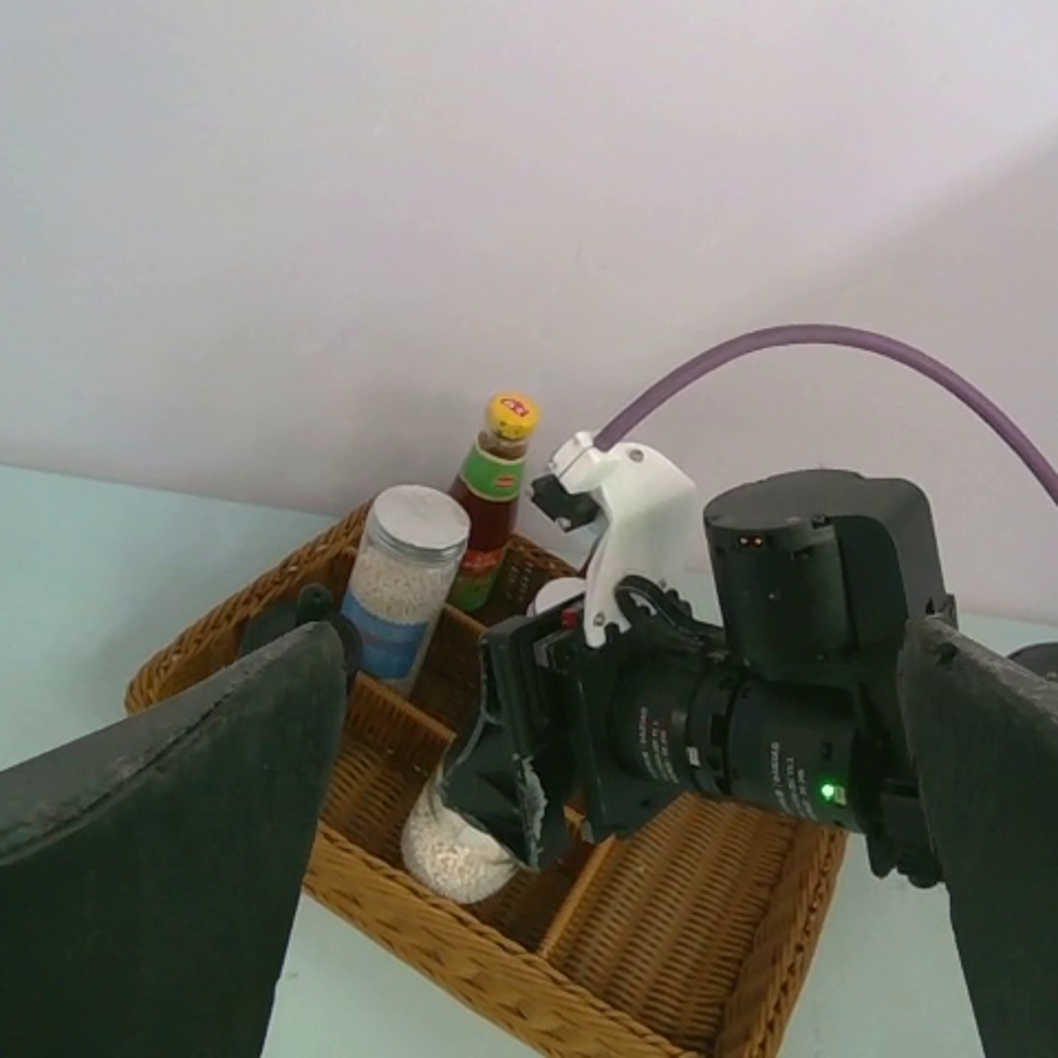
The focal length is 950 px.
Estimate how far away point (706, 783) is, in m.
0.343
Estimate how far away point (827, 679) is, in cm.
30.2
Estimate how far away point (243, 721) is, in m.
0.110
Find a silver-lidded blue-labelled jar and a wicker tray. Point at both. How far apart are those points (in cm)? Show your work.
Silver-lidded blue-labelled jar: at (415, 534), depth: about 53.7 cm
Wicker tray: at (635, 953), depth: about 55.0 cm
Gap in the image plane: about 27.4 cm
Depth gap = 55.0 - 53.7 = 1.3 cm
Distance = sqrt(gap in the image plane^2 + depth gap^2) = sqrt(27.4^2 + 1.3^2) = 27.4 cm
